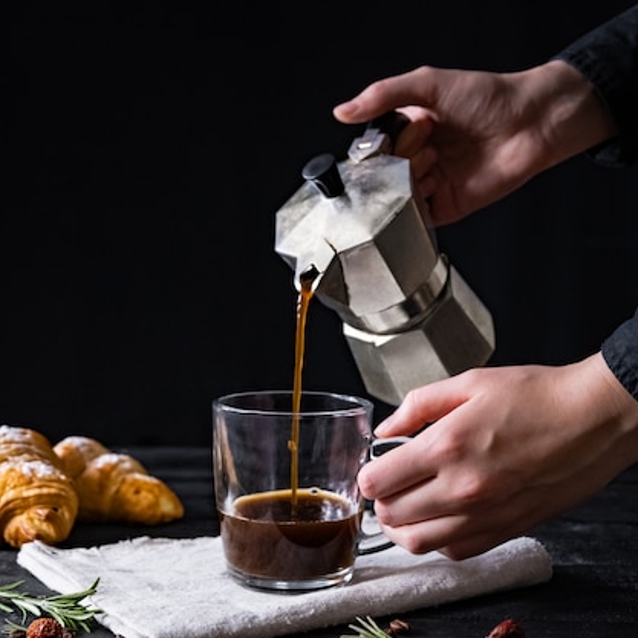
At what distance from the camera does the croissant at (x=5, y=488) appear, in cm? 111.7 centimetres.
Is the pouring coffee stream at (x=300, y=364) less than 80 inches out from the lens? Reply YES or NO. YES.
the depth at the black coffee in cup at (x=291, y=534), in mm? 1004 millimetres.
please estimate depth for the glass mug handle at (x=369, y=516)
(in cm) 109.5 centimetres.
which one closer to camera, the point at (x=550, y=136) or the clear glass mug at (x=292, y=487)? The clear glass mug at (x=292, y=487).
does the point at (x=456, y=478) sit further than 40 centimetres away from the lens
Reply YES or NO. YES.
